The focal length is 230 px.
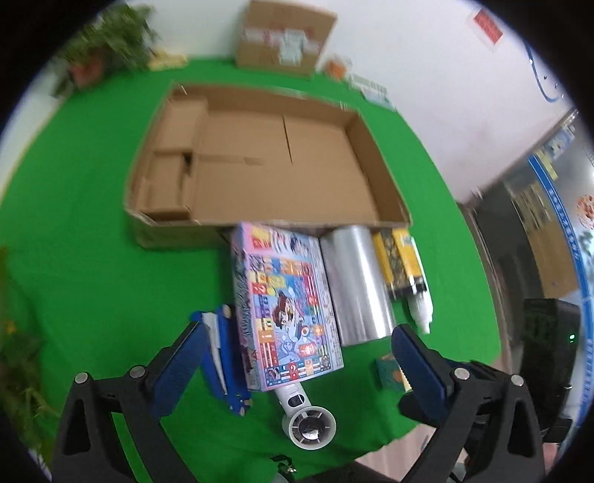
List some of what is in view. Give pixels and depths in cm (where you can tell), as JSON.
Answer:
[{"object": "sealed carton", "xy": [286, 38]}, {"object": "open cardboard tray", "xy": [385, 189], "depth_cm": 40.4}, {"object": "colourful flat box", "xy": [286, 308], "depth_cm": 26.1}, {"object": "green counter", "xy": [74, 230]}, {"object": "potted plant", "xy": [108, 41]}, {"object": "white handheld fan", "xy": [307, 422], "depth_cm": 21.9}]

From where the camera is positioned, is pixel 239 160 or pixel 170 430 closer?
pixel 170 430

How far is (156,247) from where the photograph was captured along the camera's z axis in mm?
286

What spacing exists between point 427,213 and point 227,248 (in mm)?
503

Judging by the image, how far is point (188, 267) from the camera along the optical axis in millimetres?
297

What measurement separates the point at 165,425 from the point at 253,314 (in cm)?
20.6

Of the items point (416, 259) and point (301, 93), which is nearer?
point (416, 259)

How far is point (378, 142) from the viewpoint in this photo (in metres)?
0.60

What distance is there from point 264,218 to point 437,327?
0.40 m

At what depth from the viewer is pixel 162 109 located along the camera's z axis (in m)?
0.31

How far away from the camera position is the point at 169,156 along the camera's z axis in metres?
0.30

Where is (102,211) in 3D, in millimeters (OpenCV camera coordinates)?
(-328, -75, 276)

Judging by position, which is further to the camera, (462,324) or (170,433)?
(462,324)

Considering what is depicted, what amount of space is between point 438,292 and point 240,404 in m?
0.44

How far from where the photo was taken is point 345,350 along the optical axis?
0.32 m

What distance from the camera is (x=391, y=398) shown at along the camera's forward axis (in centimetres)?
30.9

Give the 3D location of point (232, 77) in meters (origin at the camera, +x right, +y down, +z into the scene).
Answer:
(-0.205, -0.559, 0.537)

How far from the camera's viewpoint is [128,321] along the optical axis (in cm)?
23.8
